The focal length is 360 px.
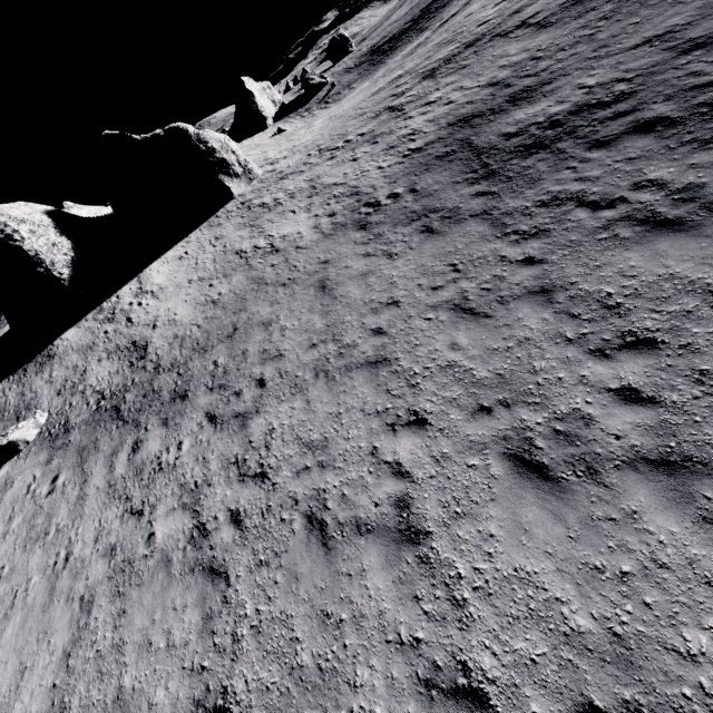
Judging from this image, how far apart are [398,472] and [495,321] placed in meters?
3.96

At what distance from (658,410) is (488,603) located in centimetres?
376

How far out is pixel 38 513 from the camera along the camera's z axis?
12039mm

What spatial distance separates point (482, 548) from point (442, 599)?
3.09 ft

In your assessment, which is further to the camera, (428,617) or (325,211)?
(325,211)

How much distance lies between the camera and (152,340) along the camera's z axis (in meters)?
17.2

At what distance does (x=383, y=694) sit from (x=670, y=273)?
8328 mm

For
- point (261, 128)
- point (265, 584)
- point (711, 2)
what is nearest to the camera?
point (265, 584)

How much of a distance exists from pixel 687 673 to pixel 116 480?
1355 cm

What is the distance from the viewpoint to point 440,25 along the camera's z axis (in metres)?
39.3

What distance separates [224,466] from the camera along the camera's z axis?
9.53 metres

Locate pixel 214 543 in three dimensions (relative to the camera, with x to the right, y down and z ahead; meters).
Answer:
(-3.21, 4.22, 8.05)

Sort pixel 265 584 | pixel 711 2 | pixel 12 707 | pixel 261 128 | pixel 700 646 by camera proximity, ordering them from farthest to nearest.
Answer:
pixel 261 128
pixel 711 2
pixel 12 707
pixel 265 584
pixel 700 646

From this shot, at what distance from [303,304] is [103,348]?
12.9 meters

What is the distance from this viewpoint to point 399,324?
9.63 m

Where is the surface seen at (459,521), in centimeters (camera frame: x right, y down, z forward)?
(168, 269, 580)

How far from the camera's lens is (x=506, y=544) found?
5.28 meters

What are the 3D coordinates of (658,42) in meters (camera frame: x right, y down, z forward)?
(9.43, -9.77, 11.11)

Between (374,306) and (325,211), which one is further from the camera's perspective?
(325,211)

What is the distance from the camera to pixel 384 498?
265 inches

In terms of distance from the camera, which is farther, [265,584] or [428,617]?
[265,584]

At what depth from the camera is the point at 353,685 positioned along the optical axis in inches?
202

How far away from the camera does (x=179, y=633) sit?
7.02 meters
